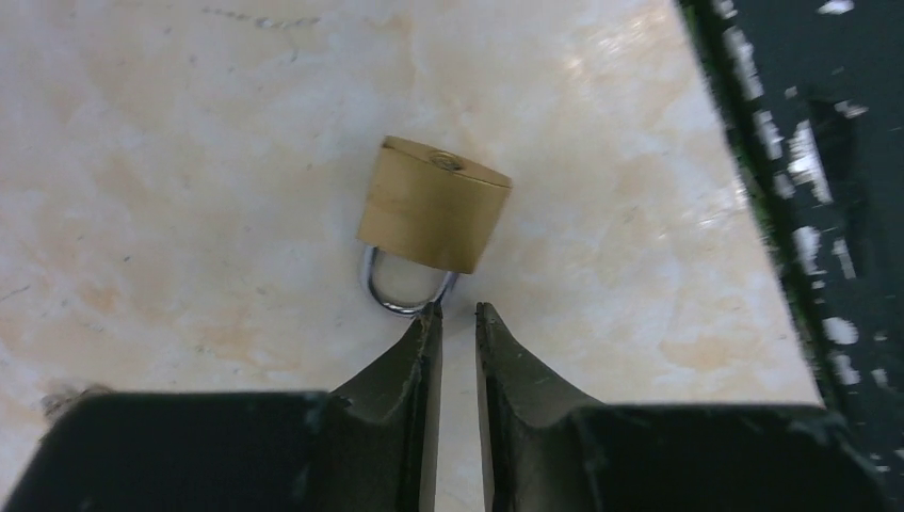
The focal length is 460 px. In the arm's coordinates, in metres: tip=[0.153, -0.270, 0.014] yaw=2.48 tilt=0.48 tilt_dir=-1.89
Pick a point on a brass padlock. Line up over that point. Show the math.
Brass padlock: at (437, 196)
Where the gripper would land: (462, 307)
Offset right in the picture ≈ -0.005 m
Offset up in the picture ≈ 0.042 m
Picture right, in the arm's axes = (cos(yaw), sin(yaw)) = (cos(2.48), sin(2.48)) = (-0.789, 0.614)
Picture up, in the arm's axes = (-sin(yaw), cos(yaw)) = (-0.614, -0.789)
Move = offset right · picture right + offset up · picture up = -0.005 · (-0.789, 0.614) + 0.042 · (-0.614, -0.789) = (-0.022, -0.036) m
New position = tip + move = (0.153, -0.270) + (-0.022, -0.036) = (0.131, -0.306) m
Length of the move = √((-0.022)² + (-0.036)²) = 0.042 m
Already lined up (within 0.02 m)? 0.042 ≥ 0.02, so no
